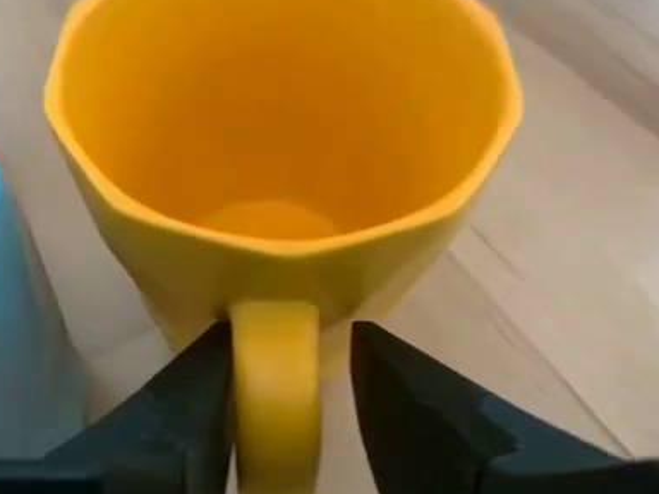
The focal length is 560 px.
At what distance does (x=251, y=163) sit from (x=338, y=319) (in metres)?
0.087

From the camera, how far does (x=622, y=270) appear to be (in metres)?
0.207

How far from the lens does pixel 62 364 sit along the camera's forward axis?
12.9 cm

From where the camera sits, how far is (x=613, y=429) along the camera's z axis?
0.175m

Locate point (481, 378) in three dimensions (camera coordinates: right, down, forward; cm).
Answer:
(4.6, 4.0, 17.8)

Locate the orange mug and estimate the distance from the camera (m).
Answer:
[277, 216], 0.187 m

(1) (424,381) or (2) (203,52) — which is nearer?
(1) (424,381)

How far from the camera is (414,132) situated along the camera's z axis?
13.7cm

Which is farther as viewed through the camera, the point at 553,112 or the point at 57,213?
the point at 553,112

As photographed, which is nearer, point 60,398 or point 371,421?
point 371,421

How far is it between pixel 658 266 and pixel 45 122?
0.236 m

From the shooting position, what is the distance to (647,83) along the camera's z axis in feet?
0.870

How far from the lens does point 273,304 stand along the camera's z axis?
0.091m

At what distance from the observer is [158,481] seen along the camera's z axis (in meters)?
0.047

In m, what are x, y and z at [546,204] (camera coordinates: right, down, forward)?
(0.080, -0.016, 0.220)

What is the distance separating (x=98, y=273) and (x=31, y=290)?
0.284 feet

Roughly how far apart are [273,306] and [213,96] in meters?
0.081

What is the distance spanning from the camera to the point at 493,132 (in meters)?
0.102
